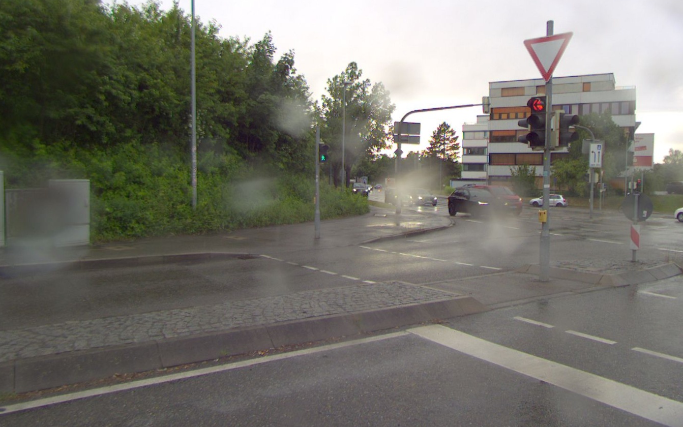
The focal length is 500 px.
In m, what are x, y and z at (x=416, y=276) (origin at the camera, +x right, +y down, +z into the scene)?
(1.30, 1.04, 8.62)

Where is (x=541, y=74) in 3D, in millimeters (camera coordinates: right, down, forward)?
(3383, -2246, 8260)

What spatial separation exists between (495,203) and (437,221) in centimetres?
862

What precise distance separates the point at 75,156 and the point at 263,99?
27.7 feet

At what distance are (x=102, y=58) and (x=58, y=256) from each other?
787cm

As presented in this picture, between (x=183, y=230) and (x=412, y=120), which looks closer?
(x=183, y=230)

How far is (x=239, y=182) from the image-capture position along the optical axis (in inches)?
750

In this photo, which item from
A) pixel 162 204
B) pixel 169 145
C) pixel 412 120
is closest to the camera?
pixel 162 204

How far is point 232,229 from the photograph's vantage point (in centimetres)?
1620

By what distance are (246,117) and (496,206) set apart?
1426cm

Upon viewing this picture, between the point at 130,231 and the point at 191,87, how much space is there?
23.8 feet

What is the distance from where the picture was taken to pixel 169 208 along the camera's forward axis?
14.5 m

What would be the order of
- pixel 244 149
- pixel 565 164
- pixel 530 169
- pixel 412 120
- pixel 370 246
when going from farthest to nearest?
pixel 530 169, pixel 565 164, pixel 412 120, pixel 244 149, pixel 370 246

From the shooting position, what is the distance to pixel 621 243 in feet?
33.3

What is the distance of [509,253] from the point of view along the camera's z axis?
1195 centimetres

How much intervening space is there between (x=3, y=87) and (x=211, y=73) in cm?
785

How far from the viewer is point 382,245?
13.2 meters

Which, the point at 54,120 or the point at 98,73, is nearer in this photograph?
the point at 98,73

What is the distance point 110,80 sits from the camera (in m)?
14.9

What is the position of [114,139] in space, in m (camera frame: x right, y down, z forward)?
(-7.27, -2.30, 16.26)

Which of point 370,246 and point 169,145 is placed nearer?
point 370,246

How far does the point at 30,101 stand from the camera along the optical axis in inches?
541

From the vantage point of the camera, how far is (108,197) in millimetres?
13024
